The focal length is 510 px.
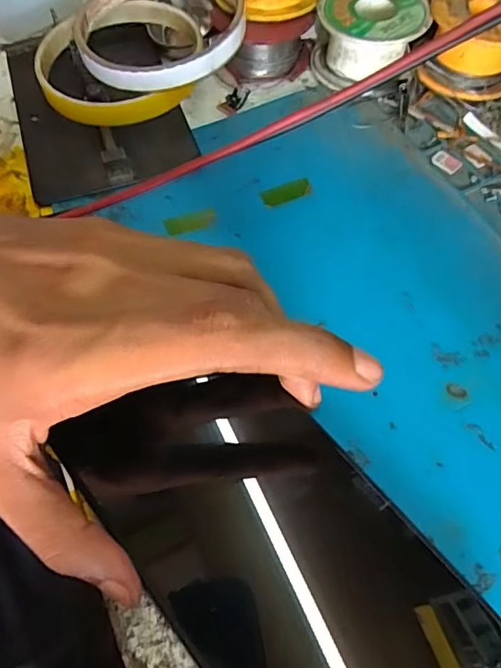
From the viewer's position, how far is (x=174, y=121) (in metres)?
0.246

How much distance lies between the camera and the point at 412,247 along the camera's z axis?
0.222m

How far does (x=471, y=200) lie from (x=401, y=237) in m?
0.041

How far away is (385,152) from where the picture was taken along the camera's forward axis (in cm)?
24.8

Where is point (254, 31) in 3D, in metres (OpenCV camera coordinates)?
(-0.001, -0.148, 0.253)

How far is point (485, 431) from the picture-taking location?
0.187 metres

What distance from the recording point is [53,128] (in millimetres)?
243

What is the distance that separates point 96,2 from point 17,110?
6.5 cm

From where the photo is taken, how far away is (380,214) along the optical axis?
22.9cm

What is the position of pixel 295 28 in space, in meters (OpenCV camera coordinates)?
(0.019, -0.148, 0.253)

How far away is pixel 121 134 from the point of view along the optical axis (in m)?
0.239

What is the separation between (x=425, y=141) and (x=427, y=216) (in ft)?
0.156

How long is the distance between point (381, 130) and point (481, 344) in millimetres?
117

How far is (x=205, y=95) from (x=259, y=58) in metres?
0.032

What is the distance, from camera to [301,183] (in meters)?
0.238

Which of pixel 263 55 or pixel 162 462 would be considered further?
pixel 263 55

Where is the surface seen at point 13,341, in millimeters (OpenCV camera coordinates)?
(-57, 2, 118)

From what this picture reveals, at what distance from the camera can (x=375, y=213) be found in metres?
0.230

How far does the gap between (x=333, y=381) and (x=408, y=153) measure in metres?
0.163

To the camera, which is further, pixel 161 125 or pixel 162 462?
pixel 161 125
